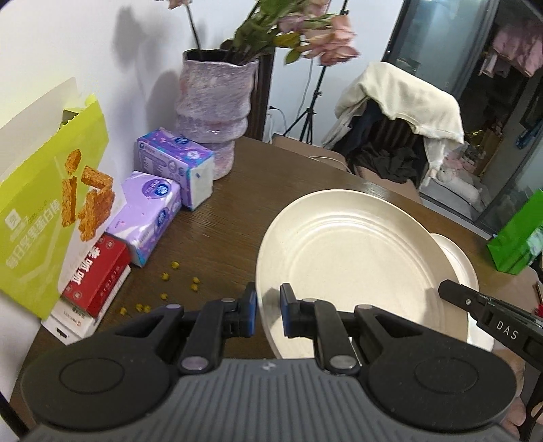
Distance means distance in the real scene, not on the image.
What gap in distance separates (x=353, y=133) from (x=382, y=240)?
3.647 ft

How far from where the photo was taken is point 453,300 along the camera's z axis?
17.3 cm

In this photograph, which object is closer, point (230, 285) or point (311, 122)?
point (230, 285)

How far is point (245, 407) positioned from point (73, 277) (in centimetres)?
32.5

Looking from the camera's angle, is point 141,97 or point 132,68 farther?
point 141,97

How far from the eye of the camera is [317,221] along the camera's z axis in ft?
0.687

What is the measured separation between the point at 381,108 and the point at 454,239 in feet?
2.477

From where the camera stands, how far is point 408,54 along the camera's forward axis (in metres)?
1.301

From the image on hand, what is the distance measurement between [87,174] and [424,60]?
205.9 centimetres

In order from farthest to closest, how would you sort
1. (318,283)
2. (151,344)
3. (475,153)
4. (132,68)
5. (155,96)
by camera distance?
(475,153)
(155,96)
(132,68)
(318,283)
(151,344)

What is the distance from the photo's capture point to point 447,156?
2.711m

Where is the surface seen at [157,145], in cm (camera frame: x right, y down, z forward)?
(-18.7, -13.6, 38.1)

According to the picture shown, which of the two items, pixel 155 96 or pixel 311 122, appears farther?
pixel 311 122

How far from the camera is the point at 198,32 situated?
15.64 inches

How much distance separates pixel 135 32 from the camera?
250 millimetres

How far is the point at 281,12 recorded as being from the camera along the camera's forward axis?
0.207 m

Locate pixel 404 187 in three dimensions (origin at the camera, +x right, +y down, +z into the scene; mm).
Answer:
(674, -197, 1137)

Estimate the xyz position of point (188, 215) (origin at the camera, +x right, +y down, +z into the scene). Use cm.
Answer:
(-14.2, -1.9, 42.9)

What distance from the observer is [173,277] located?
0.350 meters

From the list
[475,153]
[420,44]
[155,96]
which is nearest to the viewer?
[155,96]

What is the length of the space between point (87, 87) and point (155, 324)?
1.064ft

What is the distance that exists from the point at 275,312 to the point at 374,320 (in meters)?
0.073

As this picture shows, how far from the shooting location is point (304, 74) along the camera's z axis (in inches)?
54.01
